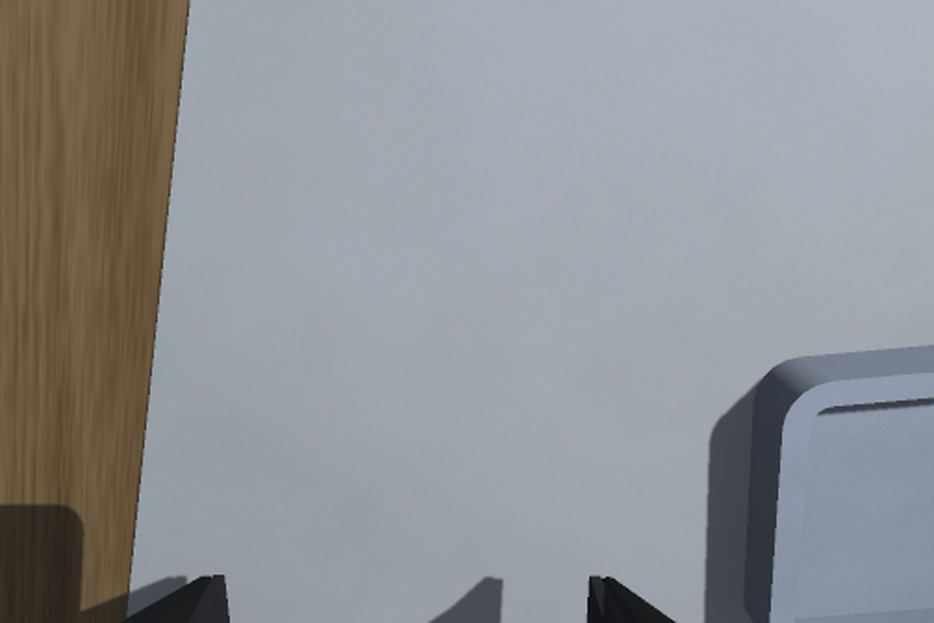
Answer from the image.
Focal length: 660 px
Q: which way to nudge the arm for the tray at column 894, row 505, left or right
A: Right
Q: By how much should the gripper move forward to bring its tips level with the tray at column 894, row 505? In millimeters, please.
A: About 23 mm
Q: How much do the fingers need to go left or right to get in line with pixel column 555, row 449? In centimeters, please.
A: 3.1 cm to the right
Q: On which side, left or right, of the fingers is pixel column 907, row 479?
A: Right
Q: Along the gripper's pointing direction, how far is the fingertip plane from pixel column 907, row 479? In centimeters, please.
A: About 2.3 cm
